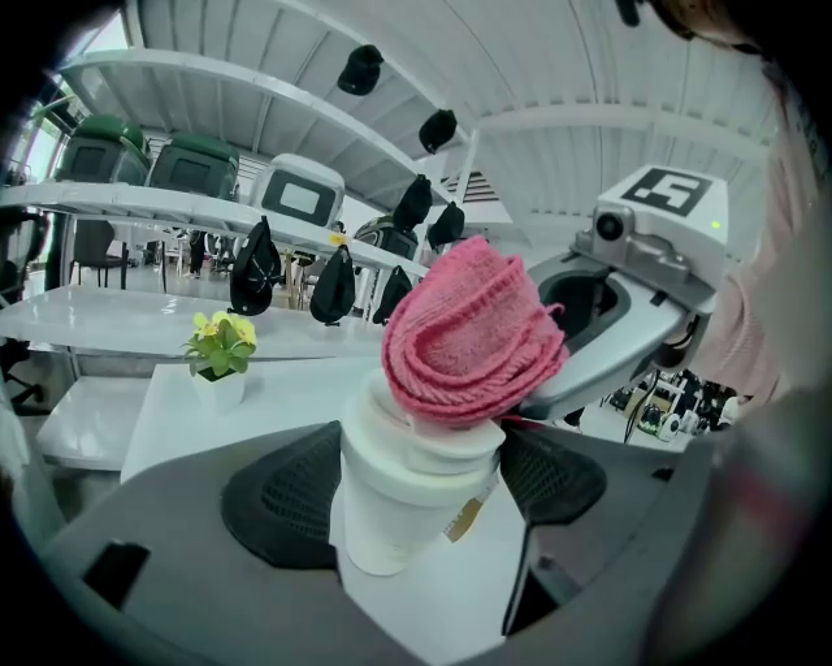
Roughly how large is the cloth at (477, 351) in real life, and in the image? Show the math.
True size ≈ 5.4 cm
Edges: (419, 284), (520, 401)
Size in pixels = √((520 - 419)² + (401 - 284)²) = 155 px
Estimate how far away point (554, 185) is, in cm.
201.5
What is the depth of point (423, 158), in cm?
114.4
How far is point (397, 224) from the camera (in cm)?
76.2
